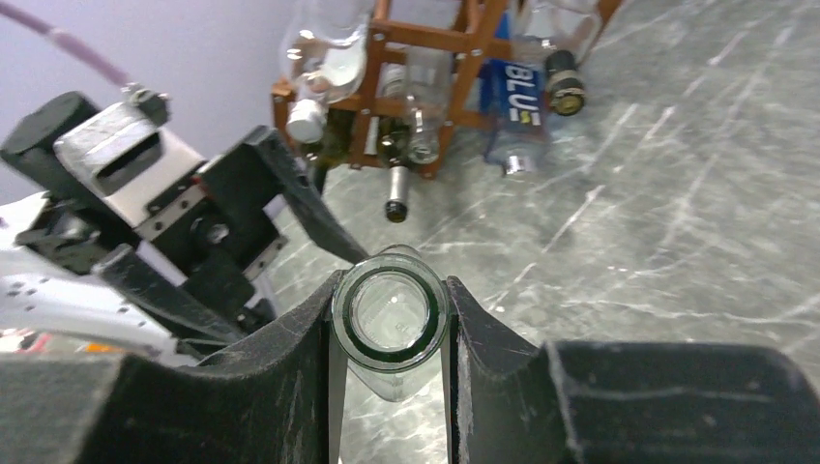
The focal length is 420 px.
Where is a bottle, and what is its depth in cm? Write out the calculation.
Pixel: (391, 300)
Edge pixels: (345, 350), (448, 296)
Apparent span = √((448 − 345)² + (350 − 296)²) = 116 px
Actual span ≈ 3.1 cm
Distance = focal length × actual span / apparent span = 420 × 3.1 / 116 = 11.2 cm
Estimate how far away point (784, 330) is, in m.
0.315
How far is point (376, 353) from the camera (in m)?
0.110
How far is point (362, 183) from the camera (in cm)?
72.5
